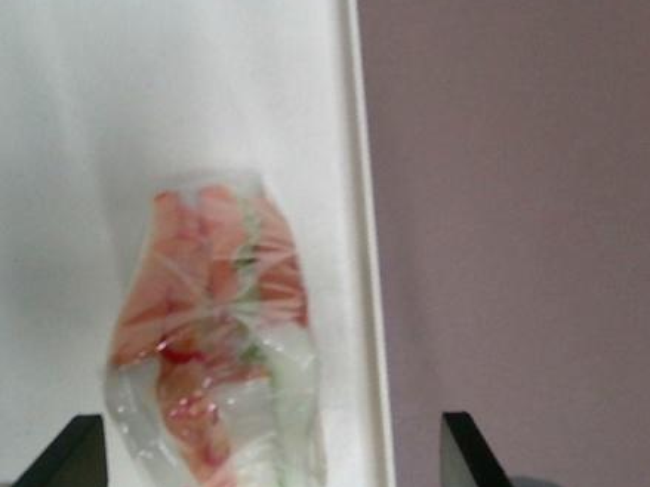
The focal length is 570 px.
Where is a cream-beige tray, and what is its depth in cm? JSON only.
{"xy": [12, 45], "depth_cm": 22.0}
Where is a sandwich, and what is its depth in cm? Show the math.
Location: (216, 370)
Edge pixels: (105, 388), (316, 370)
Span in the image = √((316 - 105)² + (388 - 370)²) = 212 px
Real span ≈ 7.0 cm
Distance from the camera = focal length · real span / span in the image = 570 · 7.0 / 212 = 18.8 cm
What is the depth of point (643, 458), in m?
0.262
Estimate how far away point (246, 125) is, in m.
0.235
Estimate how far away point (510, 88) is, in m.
0.261
